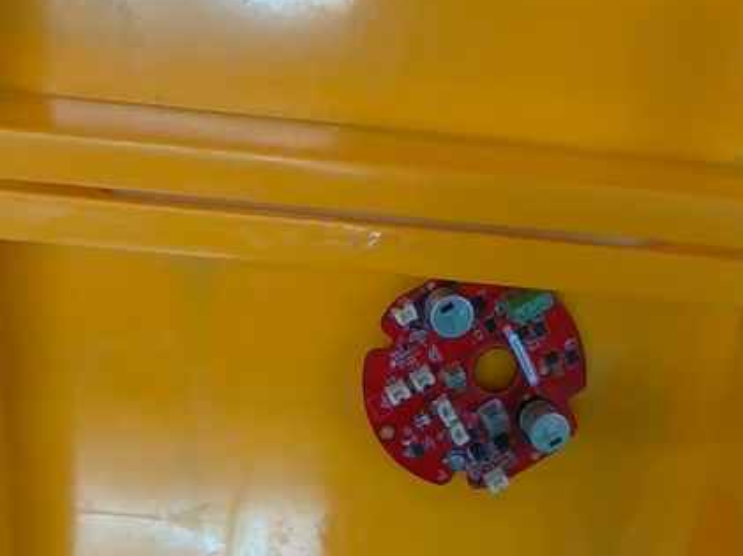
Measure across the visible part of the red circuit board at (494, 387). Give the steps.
Real size ≈ 8.6 cm
Edge pixels: (365, 374), (572, 395)
Apparent size = √((572 - 365)² + (395 - 374)²) = 208 px
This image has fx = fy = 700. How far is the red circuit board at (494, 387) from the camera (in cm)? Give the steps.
Depth = focal length · real size / apparent size = 700 · 8.6 / 208 = 28.9 cm
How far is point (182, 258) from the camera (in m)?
0.271
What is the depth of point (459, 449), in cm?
27.8
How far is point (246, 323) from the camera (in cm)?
27.8
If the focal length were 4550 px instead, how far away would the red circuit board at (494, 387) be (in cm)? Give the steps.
Depth = focal length · real size / apparent size = 4550 · 8.6 / 208 = 188.1 cm
